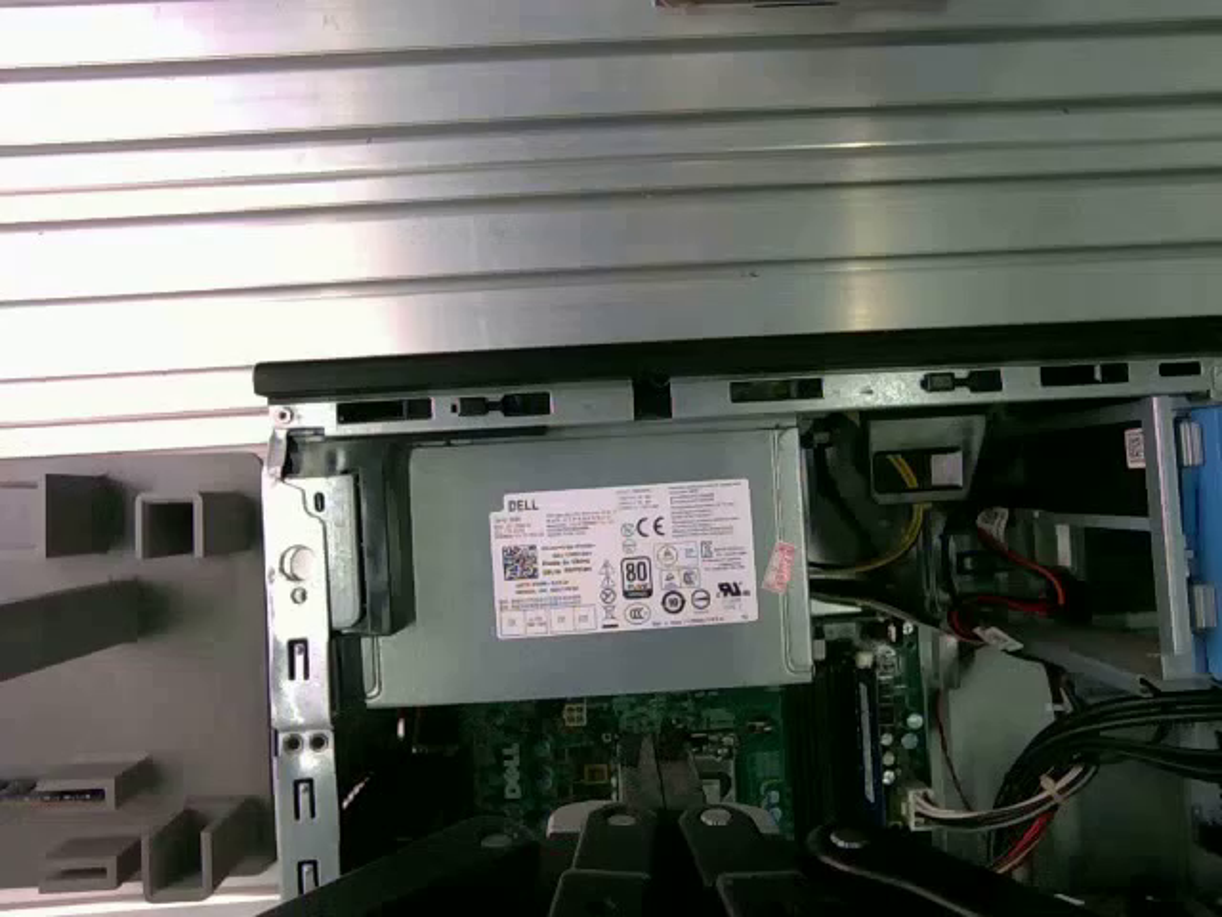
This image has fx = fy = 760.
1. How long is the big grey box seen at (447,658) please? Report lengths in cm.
roughly 11.8 cm
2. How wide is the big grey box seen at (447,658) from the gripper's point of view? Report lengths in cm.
roughly 7.9 cm
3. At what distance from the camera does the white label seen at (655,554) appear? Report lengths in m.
roughly 0.228 m
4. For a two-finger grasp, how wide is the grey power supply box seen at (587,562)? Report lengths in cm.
roughly 7.8 cm
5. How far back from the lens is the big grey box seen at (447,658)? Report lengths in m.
roughly 0.226 m
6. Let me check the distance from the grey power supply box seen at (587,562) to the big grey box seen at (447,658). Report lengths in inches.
roughly 2.0 in
